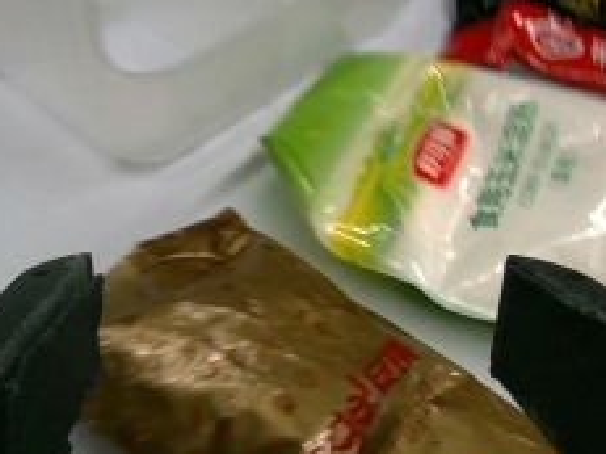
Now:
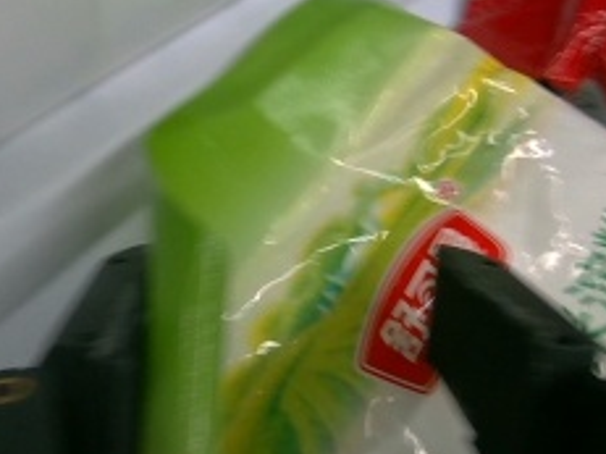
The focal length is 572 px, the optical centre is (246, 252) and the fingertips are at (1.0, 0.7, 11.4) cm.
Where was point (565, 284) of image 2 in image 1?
[496, 136]
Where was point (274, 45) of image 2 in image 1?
[324, 80]
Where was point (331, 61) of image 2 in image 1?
[354, 80]
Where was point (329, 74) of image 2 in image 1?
[356, 85]
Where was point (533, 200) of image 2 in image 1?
[474, 109]
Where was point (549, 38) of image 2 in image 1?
[488, 45]
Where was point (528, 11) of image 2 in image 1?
[477, 40]
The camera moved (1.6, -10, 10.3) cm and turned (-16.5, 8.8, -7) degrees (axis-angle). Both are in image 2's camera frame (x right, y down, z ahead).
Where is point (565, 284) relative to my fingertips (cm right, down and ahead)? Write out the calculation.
In image 1: (496, 136)
Lens distortion: small
Without the rotation = (496, 136) rotated by (16.5, -8.8, 7) degrees = (438, -10)
Disparity in y = -10 - 284 = -294 px
Pixels from centre = -10 - 252 = -262 px
Depth = (focal length · move down - pixels from centre · move ahead) / disparity = (572 · (-10) - (-262) · 10.3) / (-294) = (-5720 - (-2698.6)) / (-294) = -3021.4 / (-294) = 10.3 cm
Right of the camera = (x - centre x) · depth / focal length = (565 - 246) · 10.3 / 572 = 5.7 cm
Down from the camera = (y - centre y) · depth / focal length = (284 - 252) · 10.3 / 572 = 0.6 cm
From the fingertips = (right, down, depth) - fingertips = (5.7, 0.6, 10.3) - (1.0, 0.7, 11.4) = (4.7, -0.1, -1.1) cm
Would closing now pinch that exact spot? maybe
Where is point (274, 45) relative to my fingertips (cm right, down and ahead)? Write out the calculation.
In image 1: (324, 80)
Lens distortion: small
Without the rotation = (324, 80) rotated by (16.5, -8.8, 7) degrees = (274, -111)
Disparity in y = -111 - 45 = -156 px
Pixels from centre = -111 - 252 = -363 px
Depth = (focal length · move down - pixels from centre · move ahead) / disparity = (572 · (-10) - (-363) · 10.3) / (-156) = (-5720 - (-3738.9)) / (-156) = -1981.1 / (-156) = 12.7 cm
Right of the camera = (x - centre x) · depth / focal length = (274 - 246) · 12.7 / 572 = 0.6 cm
Down from the camera = (y - centre y) · depth / focal length = (45 - 252) · 12.7 / 572 = -4.6 cm
From the fingertips = (right, down, depth) - fingertips = (0.6, -4.6, 12.7) - (1.0, 0.7, 11.4) = (-0.4, -5.3, 1.3) cm
Would closing now pinch that exact spot? no
